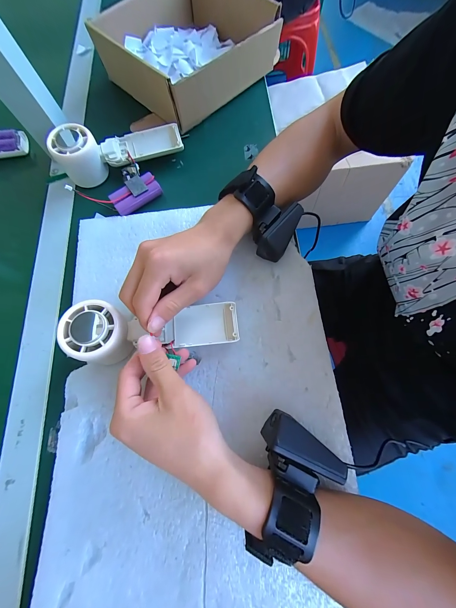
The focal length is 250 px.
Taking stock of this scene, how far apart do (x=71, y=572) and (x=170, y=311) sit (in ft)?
0.769

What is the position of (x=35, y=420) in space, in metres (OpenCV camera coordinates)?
(-0.207, 0.125, 0.265)

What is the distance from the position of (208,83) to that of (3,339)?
0.958 m

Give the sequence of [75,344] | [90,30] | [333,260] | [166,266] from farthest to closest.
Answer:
[333,260] > [90,30] > [75,344] > [166,266]

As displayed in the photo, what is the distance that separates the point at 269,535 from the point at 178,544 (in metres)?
0.105

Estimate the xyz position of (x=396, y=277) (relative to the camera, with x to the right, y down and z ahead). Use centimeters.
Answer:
(18.5, -2.9, 27.2)

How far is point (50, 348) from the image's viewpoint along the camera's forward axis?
0.287 meters

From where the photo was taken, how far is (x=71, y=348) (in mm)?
220

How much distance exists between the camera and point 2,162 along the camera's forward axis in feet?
1.290

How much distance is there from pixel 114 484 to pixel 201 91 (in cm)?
48.0

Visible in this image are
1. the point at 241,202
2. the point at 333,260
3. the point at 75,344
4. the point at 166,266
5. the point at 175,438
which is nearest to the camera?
the point at 175,438

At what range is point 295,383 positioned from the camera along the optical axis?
0.251m

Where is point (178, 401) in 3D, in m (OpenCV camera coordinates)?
(-0.037, 0.073, 0.185)

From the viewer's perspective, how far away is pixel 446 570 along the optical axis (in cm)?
16.6

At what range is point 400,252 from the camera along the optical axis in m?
0.251

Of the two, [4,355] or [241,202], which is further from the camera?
[4,355]

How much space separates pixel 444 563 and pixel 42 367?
0.390 m

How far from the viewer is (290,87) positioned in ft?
3.160

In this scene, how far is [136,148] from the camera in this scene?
1.178ft

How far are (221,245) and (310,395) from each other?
0.562 ft

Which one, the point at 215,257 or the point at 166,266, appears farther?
the point at 215,257

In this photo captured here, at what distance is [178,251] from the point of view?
0.209 m

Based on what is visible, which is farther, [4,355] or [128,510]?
[4,355]
